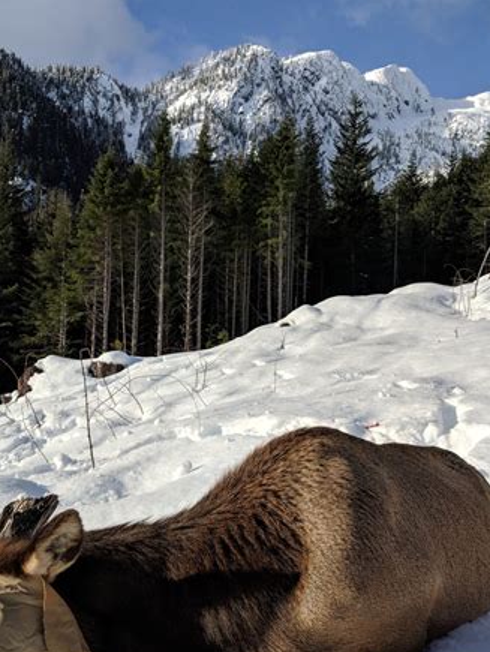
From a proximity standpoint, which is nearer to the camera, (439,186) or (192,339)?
(192,339)

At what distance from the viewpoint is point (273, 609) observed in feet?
7.61

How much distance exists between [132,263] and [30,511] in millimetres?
38576

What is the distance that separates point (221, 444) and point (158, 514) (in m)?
1.64

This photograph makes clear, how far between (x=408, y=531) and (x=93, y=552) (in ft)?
4.43

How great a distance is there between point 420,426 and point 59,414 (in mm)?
5583

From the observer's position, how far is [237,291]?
4401 centimetres

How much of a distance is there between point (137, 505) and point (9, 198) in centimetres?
4274

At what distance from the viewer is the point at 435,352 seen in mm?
8016

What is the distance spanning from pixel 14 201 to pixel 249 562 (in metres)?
46.1

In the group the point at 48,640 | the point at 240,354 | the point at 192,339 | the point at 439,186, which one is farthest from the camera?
the point at 439,186

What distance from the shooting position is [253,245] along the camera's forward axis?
4254 cm

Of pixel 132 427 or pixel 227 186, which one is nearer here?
pixel 132 427

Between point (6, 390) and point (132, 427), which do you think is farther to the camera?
point (6, 390)

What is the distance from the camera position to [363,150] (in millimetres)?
47627

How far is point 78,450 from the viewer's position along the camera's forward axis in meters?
6.75

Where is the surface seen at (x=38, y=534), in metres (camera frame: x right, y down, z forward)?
(-0.76, 0.76, 2.10)

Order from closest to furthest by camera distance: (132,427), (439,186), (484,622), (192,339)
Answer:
(484,622)
(132,427)
(192,339)
(439,186)

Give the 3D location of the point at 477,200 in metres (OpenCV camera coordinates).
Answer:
(19.36, -10.41, 50.95)

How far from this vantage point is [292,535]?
2.46 metres

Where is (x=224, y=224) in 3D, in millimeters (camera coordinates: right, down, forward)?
(-1477, -7000, 41828)

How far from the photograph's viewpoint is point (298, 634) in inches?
88.3

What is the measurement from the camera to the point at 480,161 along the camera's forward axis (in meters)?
53.1
